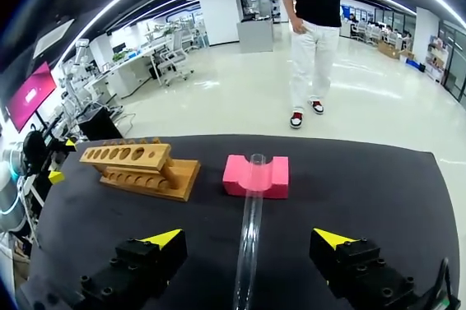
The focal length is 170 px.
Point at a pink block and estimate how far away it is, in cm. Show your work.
Position in the image: (272, 178)
Edge pixels: (224, 175), (288, 178)
Apparent span = sqrt((288 - 224)^2 + (178 - 175)^2) = 64 px
Real span: about 7.7 cm
Distance = focal length * real span / apparent span = 170 * 7.7 / 64 = 20.5 cm
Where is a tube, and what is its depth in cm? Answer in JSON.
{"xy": [248, 256], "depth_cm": 18.6}
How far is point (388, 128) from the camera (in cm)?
136.3
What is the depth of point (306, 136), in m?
1.397
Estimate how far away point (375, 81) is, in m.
2.020
